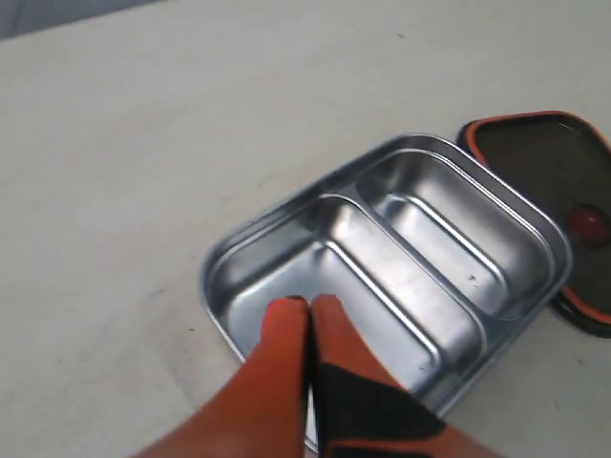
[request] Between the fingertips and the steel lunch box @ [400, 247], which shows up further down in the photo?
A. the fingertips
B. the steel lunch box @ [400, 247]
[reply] A.
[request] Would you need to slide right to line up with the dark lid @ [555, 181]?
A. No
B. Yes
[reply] B.
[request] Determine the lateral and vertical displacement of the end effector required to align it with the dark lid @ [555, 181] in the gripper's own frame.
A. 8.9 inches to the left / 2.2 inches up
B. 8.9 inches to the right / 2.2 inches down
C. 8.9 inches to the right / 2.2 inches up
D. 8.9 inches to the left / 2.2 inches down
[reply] B.
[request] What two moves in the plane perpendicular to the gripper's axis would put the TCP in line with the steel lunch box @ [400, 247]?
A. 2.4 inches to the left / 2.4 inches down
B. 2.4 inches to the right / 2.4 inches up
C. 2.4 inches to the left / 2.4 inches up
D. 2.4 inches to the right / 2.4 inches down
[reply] D.
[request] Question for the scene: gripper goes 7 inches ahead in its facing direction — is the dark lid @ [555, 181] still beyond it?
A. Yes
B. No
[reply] A.
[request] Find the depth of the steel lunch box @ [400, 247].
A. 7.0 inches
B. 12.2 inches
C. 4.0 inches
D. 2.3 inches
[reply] B.
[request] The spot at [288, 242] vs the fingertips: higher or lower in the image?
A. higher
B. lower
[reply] A.
